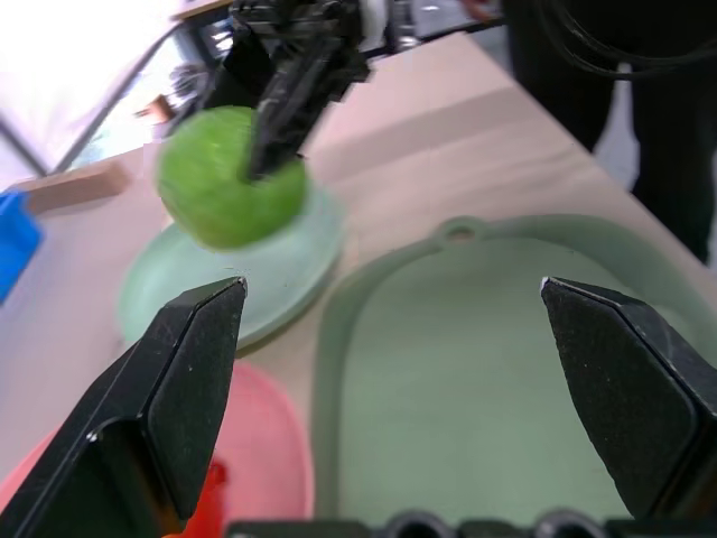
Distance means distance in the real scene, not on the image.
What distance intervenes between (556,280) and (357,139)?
1.304ft

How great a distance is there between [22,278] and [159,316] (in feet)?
1.752

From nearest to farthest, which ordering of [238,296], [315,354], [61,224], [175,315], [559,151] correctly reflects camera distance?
[175,315], [238,296], [315,354], [559,151], [61,224]

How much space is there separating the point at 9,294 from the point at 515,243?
51.2 centimetres

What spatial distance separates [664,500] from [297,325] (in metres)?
0.242

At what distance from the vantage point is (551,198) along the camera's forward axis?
31.5cm

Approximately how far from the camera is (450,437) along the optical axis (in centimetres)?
21.3

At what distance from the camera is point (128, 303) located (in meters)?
0.346

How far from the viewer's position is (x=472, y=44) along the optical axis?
22.42 inches

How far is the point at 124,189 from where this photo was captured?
0.578 metres

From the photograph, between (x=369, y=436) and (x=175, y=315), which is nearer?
(x=175, y=315)

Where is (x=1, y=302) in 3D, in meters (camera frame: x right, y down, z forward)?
(-0.373, 0.033, 0.455)

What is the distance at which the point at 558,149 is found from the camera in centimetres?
35.7

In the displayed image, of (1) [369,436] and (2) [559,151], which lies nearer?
(1) [369,436]

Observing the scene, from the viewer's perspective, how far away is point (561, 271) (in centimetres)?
26.0

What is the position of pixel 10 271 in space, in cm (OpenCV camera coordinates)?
(-38.1, 0.2, 47.7)

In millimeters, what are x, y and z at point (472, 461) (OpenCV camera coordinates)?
(52, 88, 203)

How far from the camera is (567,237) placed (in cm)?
27.9

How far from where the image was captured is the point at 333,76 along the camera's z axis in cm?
20.9

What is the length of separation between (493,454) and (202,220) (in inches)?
7.30

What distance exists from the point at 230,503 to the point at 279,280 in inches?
6.01

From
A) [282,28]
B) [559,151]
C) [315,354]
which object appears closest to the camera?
[282,28]

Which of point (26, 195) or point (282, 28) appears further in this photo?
point (26, 195)
